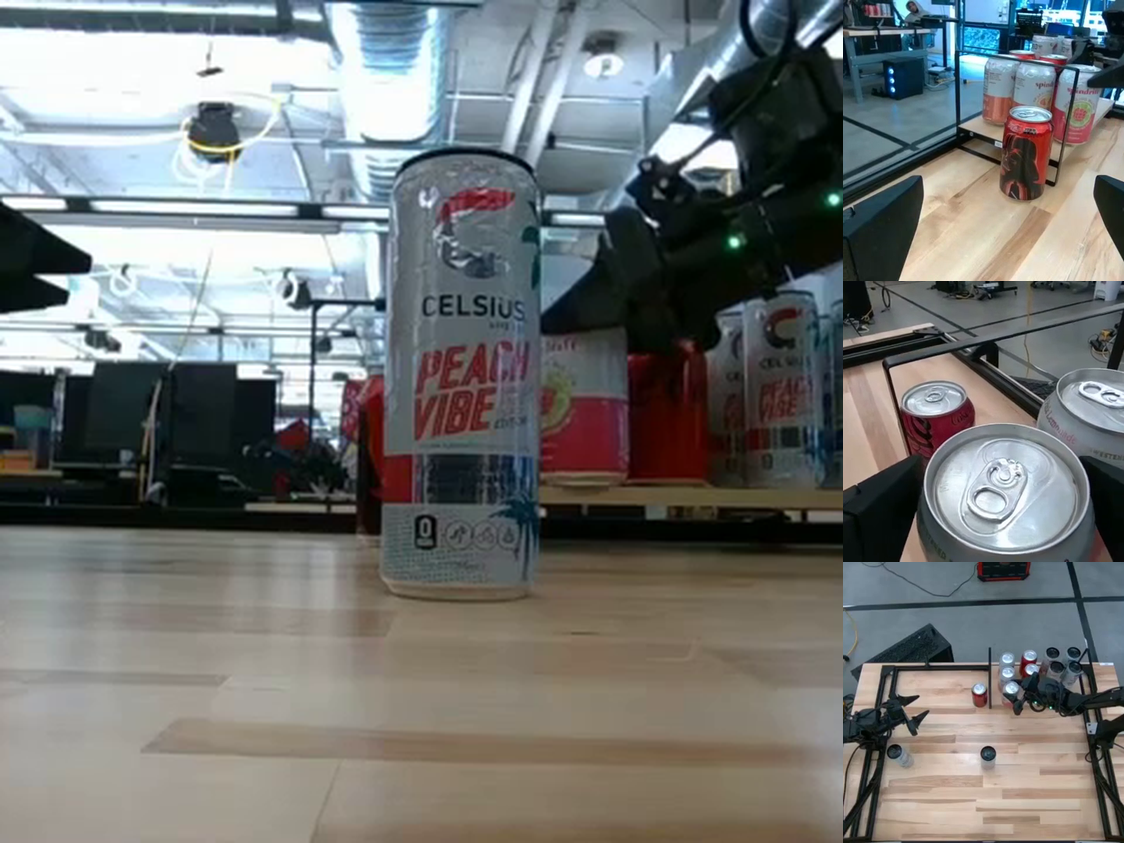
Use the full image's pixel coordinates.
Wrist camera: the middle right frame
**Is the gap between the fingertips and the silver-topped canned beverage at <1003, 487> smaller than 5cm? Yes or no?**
yes

